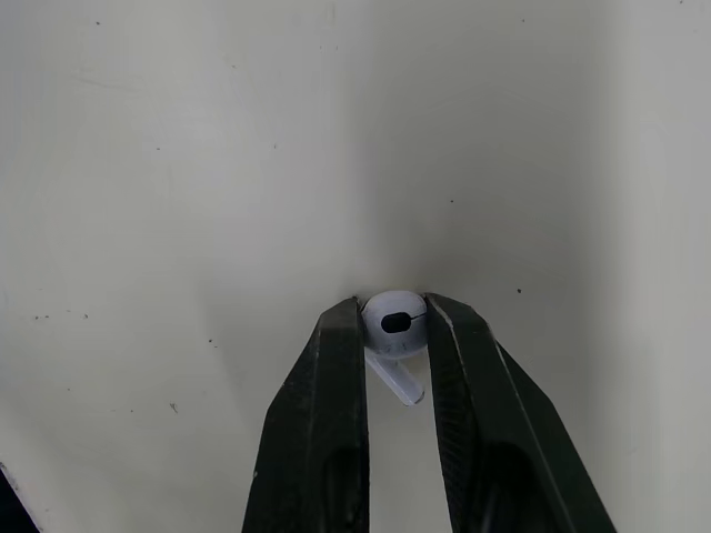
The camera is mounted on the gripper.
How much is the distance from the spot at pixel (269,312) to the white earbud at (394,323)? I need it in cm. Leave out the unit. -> 3.1
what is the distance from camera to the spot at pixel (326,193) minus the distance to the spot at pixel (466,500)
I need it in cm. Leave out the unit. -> 2.8
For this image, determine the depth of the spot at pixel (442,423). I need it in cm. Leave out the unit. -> 7.7
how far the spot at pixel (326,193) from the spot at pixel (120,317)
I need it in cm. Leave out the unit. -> 5.9
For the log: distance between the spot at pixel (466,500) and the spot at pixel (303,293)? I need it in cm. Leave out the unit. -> 5.5
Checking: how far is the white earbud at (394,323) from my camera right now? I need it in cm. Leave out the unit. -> 9.4
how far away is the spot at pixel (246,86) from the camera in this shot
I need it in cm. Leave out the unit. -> 8.7
